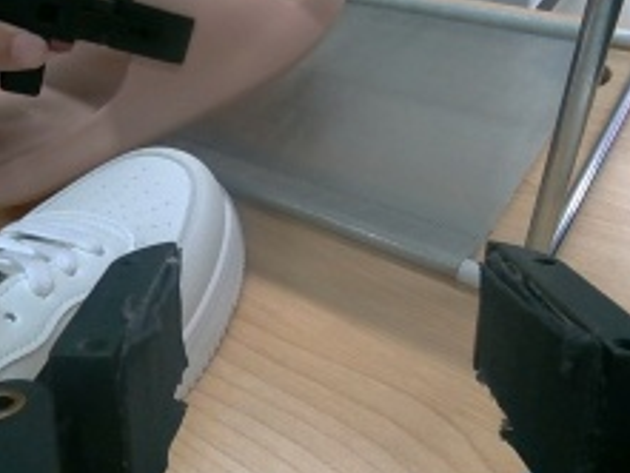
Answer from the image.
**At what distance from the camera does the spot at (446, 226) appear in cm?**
About 31.3 cm

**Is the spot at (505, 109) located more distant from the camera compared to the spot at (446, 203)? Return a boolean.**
True

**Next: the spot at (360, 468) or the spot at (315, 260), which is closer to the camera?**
The spot at (360, 468)

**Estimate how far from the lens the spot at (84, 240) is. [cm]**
About 21.6 cm

